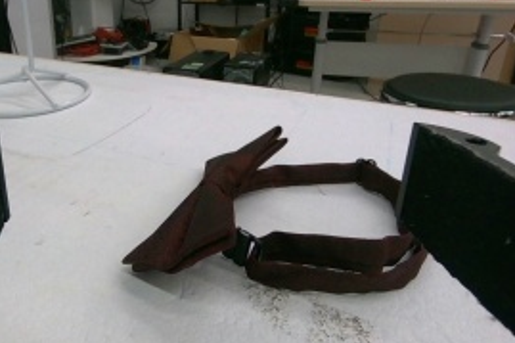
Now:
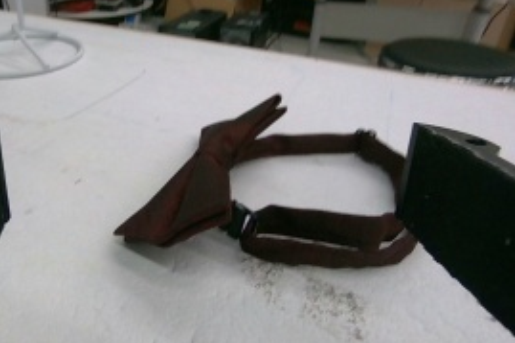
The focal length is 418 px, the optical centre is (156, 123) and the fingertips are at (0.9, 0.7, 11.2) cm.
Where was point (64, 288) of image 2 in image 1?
[74, 316]
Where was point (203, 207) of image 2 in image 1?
[208, 233]
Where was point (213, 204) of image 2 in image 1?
[217, 229]
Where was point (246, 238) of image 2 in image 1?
[251, 264]
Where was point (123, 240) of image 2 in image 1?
[131, 269]
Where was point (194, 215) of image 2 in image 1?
[199, 240]
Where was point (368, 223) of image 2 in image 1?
[370, 246]
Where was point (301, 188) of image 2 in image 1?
[304, 216]
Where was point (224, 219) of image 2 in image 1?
[229, 244]
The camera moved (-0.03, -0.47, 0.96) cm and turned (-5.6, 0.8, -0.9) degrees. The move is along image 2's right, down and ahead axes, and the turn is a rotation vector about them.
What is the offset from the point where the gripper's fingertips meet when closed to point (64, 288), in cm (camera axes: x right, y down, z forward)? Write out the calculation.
Match in image 1: (74, 316)
Lens distortion: small
Corrected for the turn = (74, 316) rotated by (5.6, -0.8, 0.9) degrees = (69, 268)
Parallax in y = 268 - 288 = -20 px
Pixels from centre = 268 - 123 = 145 px
Depth = (focal length * move down - pixels from centre * move ahead) / parallax = (418 * (-0.47) - 145 * 0.96) / (-20) = (-196.46 - 139.2) / (-20) = -335.66 / (-20) = 16.8 cm
Right of the camera = (x - centre x) * depth / focal length = (64 - 156) * 16.8 / 418 = -3.7 cm
Down from the camera = (y - centre y) * depth / focal length = (288 - 123) * 16.8 / 418 = 6.6 cm
Offset = (right, down, depth) - fingertips = (-3.7, 6.6, 16.8) - (0.9, 0.7, 11.2) = (-4.6, 5.9, 5.6) cm
Would the fingertips close on that exact spot? no
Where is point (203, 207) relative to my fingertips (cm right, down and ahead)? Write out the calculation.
Match in image 1: (208, 233)
Lens distortion: small
Corrected for the turn = (208, 233) rotated by (5.6, -0.8, 0.9) degrees = (200, 191)
Parallax in y = 191 - 207 = -16 px
Pixels from centre = 191 - 123 = 68 px
Depth = (focal length * move down - pixels from centre * move ahead) / parallax = (418 * (-0.47) - 68 * 0.96) / (-16) = (-196.46 - 65.28) / (-16) = -261.74 / (-16) = 16.4 cm
Right of the camera = (x - centre x) * depth / focal length = (203 - 156) * 16.4 / 418 = 1.8 cm
Down from the camera = (y - centre y) * depth / focal length = (207 - 123) * 16.4 / 418 = 3.3 cm
Offset = (right, down, depth) - fingertips = (1.8, 3.3, 16.4) - (0.9, 0.7, 11.2) = (0.9, 2.6, 5.2) cm
Would the fingertips close on that exact spot? no
